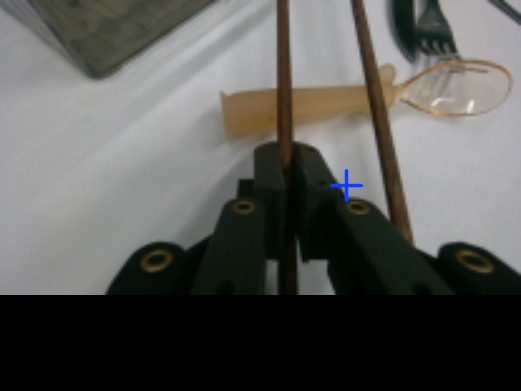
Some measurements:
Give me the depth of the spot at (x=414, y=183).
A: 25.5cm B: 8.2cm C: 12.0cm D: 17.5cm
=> C
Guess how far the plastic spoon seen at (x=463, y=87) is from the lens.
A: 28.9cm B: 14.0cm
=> B
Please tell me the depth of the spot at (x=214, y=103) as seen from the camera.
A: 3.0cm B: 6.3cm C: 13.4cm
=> C
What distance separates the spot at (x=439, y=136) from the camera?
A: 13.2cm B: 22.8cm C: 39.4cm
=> A
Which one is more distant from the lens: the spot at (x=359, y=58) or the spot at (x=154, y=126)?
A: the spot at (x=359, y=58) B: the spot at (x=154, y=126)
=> A
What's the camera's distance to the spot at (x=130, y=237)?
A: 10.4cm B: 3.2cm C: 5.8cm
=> A
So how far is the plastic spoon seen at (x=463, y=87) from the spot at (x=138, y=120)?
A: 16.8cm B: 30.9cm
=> A
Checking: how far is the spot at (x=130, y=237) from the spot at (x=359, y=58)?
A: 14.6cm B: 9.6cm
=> A
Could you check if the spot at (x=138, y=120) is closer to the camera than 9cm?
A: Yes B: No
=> B
